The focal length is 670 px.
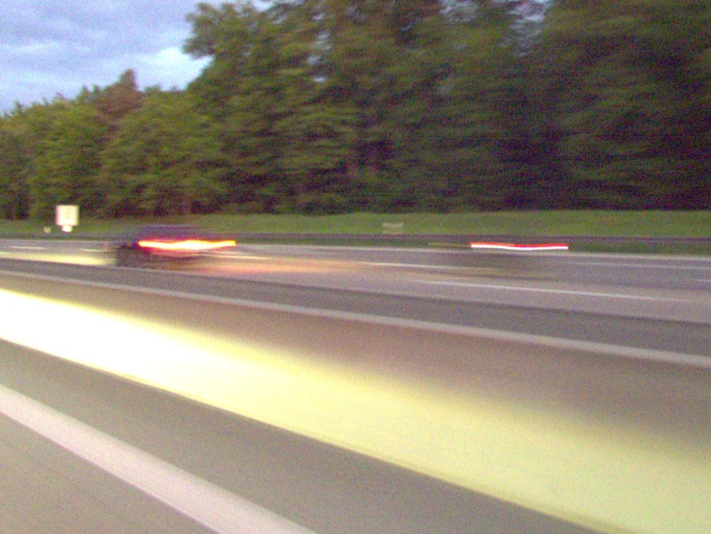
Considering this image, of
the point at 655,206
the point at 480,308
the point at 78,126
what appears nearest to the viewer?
the point at 480,308

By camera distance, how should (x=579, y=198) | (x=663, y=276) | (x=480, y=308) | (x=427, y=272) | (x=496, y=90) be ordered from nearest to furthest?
(x=480, y=308) → (x=663, y=276) → (x=427, y=272) → (x=579, y=198) → (x=496, y=90)

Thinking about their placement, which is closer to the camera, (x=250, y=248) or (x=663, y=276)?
(x=663, y=276)

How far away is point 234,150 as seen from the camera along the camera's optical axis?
70.1 m

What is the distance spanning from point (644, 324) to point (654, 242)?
1808 centimetres

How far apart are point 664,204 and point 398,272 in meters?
24.3

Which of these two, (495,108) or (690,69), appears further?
(495,108)

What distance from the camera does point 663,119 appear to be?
38.9 metres

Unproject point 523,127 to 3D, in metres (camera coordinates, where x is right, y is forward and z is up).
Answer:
(12.15, 46.88, 9.75)

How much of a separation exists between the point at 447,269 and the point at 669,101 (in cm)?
2202

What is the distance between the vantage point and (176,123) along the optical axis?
65535 mm

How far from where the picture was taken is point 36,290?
8.94 metres

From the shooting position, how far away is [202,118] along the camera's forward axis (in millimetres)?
77533

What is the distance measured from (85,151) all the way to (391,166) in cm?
3815

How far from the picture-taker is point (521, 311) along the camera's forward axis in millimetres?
10805

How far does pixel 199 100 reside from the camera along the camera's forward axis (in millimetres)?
81142

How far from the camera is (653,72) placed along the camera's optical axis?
36.0m

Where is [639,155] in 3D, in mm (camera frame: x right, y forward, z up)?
(17366, 38889, 6595)

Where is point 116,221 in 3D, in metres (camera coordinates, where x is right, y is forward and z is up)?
(-26.84, 79.29, 5.20)

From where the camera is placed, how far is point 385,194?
58002 millimetres

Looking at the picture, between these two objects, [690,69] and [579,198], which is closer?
[690,69]

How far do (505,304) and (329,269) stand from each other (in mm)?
10422

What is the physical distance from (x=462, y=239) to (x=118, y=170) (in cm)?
4745
